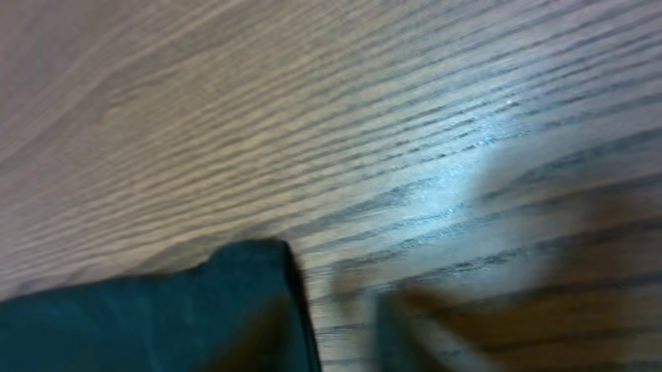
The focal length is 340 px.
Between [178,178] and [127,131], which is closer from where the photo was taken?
[178,178]

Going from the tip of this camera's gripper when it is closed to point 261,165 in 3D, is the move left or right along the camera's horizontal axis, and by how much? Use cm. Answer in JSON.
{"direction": "left", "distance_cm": 2.7}

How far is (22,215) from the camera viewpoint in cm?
23.5

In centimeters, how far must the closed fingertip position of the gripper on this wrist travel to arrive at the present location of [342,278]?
2.3

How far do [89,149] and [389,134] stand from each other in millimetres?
183

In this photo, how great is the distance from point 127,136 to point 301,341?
142 millimetres

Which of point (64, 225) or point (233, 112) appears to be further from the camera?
point (64, 225)

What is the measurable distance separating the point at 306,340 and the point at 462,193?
74 millimetres

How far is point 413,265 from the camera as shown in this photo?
10.6 cm

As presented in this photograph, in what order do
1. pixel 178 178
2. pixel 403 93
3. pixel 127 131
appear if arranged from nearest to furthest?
pixel 403 93
pixel 178 178
pixel 127 131

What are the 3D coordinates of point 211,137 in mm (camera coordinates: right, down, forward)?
(-52, -21, 149)

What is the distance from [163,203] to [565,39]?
16.9 cm

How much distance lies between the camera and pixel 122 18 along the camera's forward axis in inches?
7.30

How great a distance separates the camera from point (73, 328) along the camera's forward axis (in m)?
0.193

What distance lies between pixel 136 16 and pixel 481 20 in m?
0.175

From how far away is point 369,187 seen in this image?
4.46 inches

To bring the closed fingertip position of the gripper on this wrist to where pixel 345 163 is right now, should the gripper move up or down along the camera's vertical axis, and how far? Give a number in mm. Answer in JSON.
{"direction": "up", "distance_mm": 42}

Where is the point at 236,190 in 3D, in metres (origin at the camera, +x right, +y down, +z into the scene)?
(-0.039, 0.003, 0.141)

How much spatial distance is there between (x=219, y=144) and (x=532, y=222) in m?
0.121

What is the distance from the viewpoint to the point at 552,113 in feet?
0.294

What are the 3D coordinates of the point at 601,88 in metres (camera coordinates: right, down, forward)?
(0.070, -0.025, 0.085)

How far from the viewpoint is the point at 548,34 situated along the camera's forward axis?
0.297 feet

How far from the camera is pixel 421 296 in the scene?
0.104 meters

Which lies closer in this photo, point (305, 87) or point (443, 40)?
point (443, 40)

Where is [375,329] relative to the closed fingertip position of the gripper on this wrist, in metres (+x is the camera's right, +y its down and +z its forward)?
(0.016, 0.013, 0.016)

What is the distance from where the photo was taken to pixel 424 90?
0.348 feet

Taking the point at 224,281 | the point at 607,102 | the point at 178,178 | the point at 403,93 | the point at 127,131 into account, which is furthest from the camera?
the point at 127,131
